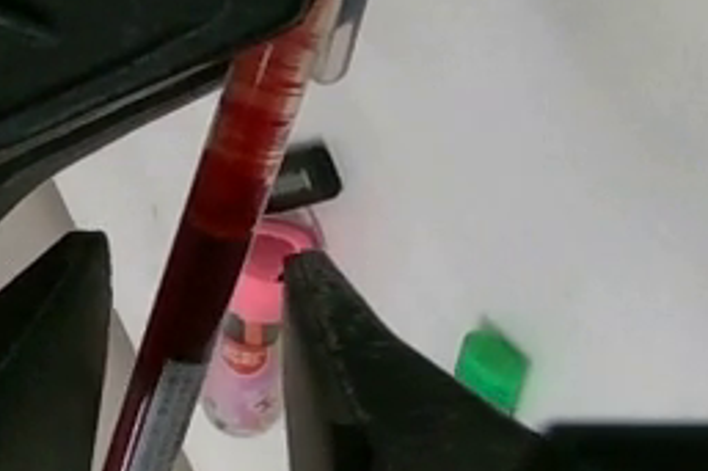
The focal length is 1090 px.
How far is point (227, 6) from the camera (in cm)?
12.3
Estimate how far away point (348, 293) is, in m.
0.12
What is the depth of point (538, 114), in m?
0.35
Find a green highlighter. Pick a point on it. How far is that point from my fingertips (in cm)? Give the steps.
Where the fingertips would meet: at (190, 263), depth: about 14.9 cm
Green highlighter: at (494, 367), depth: about 40.0 cm
Ahead = object depth - fingertip depth = 40.0 - 14.9 = 25.1 cm
Right of the fingertips: about 10.2 cm
Down from the fingertips: about 6.7 cm
Distance = sqrt(ahead^2 + right^2 + down^2) = sqrt(25.1^2 + 10.2^2 + 6.7^2) = 27.9 cm
